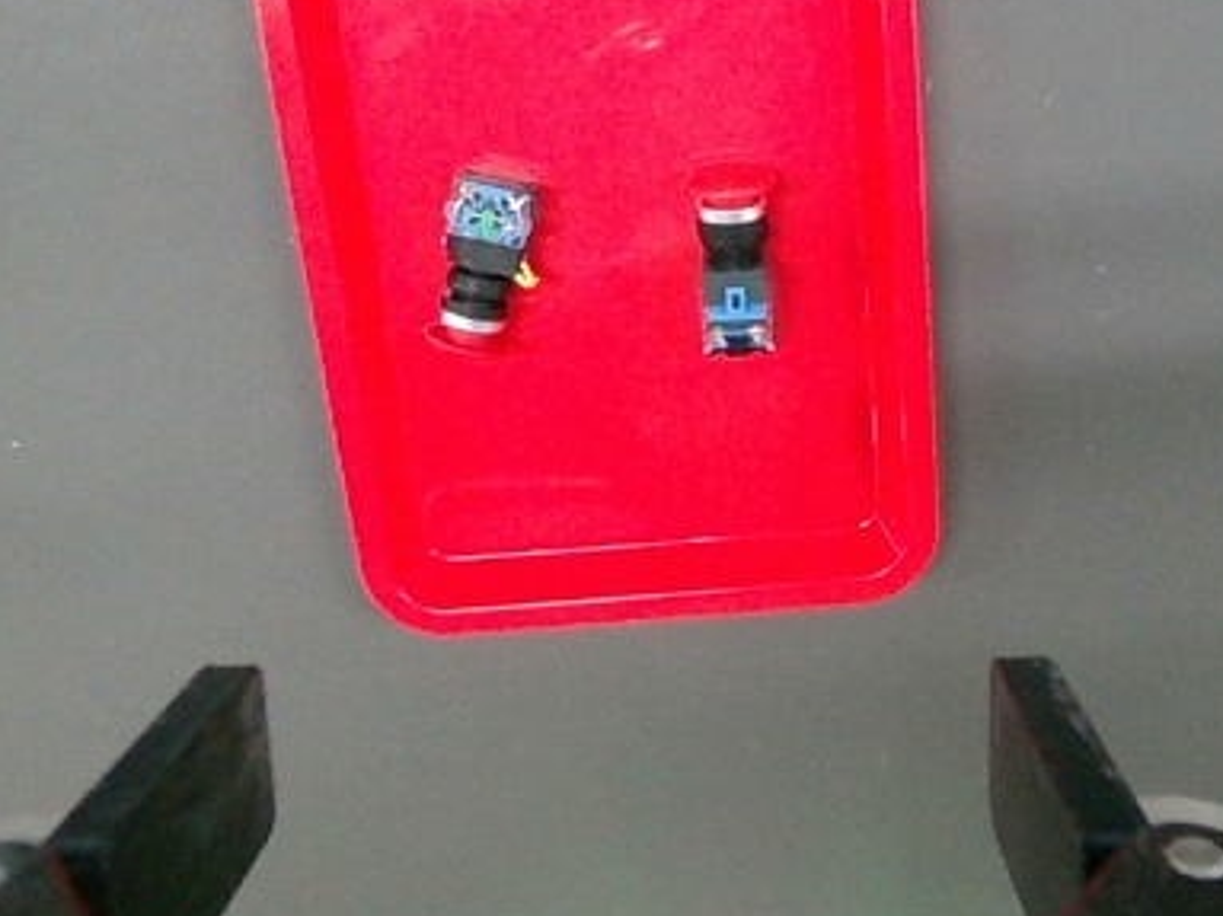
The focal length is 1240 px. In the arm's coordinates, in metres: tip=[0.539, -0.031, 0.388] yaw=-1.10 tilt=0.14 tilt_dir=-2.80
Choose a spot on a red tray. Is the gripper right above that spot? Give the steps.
Red tray: pixel (608, 30)
Spot straight below the gripper: (703, 225)
Offset right in the picture: about -0.040 m
Offset up in the picture: about 0.080 m
Picture right, in the arm's axes = (cos(yaw), sin(yaw)) = (cos(-1.10), sin(-1.10)) = (0.454, -0.891)
Picture up, in the arm's axes = (-sin(yaw), cos(yaw)) = (0.891, 0.454)
Move = offset right * picture right + offset up * picture up = -0.040 * (0.454, -0.891) + 0.080 * (0.891, 0.454) = (0.053, 0.072) m
New position = tip + move = (0.539, -0.031) + (0.053, 0.072) = (0.592, 0.041) m
Distance to move = sqrt(0.053^2 + 0.072^2) = 0.089 m
Lined up (within 0.02 m)? 0.089 >= 0.02, so no
